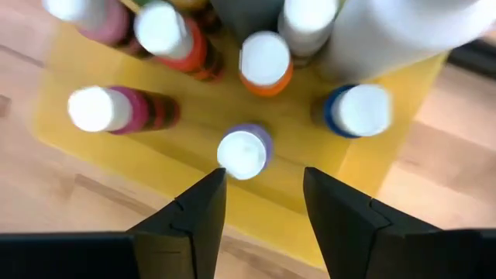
The camera sees the translucent yellow rectangular tray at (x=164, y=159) at a depth of 25.0 cm.
The camera sees the white cap at (x=101, y=108) at a depth of 14.7 cm.
You point straight at the white cap at (x=101, y=108) after moving 9.6 cm left and 1.9 cm up.
